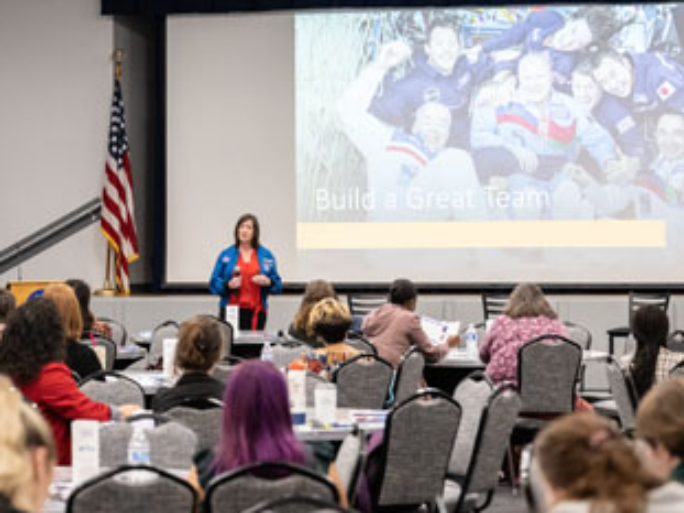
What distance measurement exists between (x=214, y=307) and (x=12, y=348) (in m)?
12.1

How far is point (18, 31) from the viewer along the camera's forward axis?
20.1 metres

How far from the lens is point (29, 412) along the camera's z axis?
4161mm

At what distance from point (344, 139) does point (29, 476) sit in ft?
52.3

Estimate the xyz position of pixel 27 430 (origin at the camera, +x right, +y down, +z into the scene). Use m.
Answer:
(-0.68, 0.38, 4.08)

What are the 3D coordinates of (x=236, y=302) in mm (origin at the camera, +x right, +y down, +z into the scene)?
(-888, 388, 15817)

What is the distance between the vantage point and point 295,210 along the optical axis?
19.9 meters

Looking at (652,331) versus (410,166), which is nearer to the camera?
(652,331)

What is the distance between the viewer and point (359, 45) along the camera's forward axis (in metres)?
19.7

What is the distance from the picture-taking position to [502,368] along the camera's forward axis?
39.1 feet

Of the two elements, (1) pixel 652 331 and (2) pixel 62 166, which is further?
(2) pixel 62 166

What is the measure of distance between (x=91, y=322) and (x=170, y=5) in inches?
313

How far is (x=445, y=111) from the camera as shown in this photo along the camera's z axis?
1930 cm

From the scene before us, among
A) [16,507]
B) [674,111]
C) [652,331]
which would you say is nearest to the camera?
[16,507]

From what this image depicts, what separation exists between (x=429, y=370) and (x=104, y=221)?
7420 mm

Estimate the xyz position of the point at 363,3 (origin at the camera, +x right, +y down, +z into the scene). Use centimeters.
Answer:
(23, -264, 1953)

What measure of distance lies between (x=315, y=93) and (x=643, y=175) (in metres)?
3.53

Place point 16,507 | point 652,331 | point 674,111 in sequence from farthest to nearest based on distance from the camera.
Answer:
point 674,111 → point 652,331 → point 16,507

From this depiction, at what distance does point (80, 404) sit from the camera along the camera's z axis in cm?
735

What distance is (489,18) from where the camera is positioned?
1931 cm

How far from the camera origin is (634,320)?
10212 millimetres

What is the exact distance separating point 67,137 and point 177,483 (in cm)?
1459
